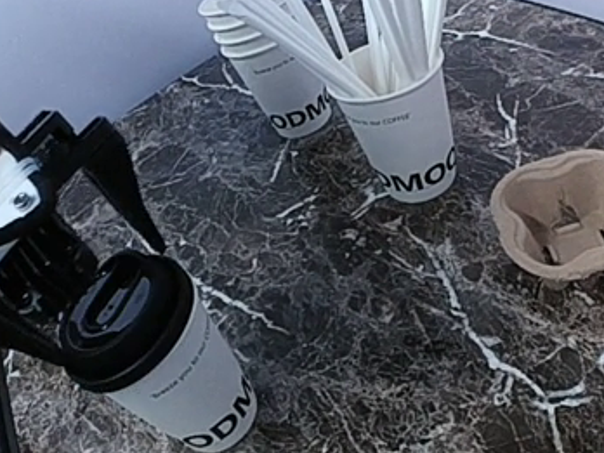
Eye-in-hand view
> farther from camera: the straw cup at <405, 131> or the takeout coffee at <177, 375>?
straw cup
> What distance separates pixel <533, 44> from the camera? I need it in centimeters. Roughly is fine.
58
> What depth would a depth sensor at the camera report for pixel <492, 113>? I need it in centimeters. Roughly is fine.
52
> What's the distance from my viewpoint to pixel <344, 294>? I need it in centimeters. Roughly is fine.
43
